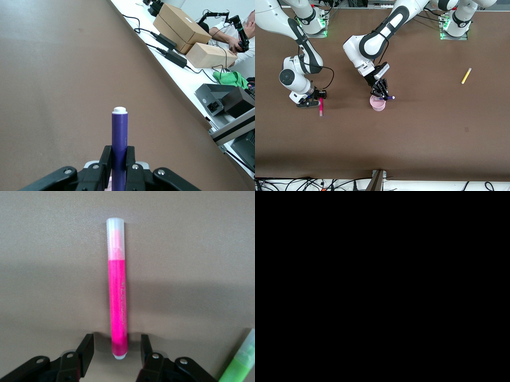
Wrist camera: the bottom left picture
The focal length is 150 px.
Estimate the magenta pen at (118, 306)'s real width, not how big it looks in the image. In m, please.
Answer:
0.015
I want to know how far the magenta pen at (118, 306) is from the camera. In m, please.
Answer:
0.141
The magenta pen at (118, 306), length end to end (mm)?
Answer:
130
